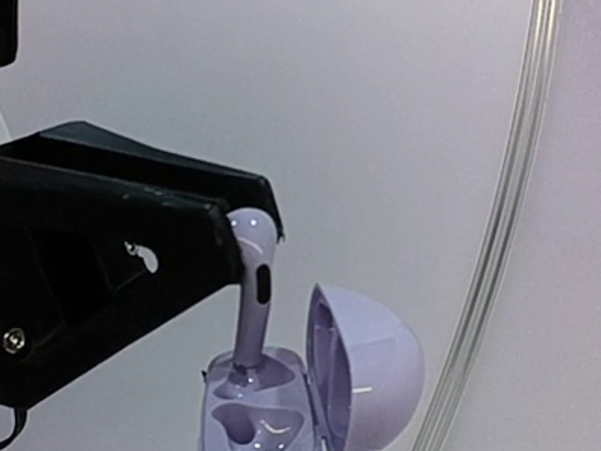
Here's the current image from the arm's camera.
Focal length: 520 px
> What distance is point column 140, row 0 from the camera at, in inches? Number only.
19.2
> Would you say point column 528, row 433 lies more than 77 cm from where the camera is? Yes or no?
no
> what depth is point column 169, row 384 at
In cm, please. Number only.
58.8
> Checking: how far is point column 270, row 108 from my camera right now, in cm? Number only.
56.7
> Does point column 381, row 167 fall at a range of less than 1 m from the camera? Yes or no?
yes
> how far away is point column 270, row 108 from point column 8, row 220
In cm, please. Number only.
48.8
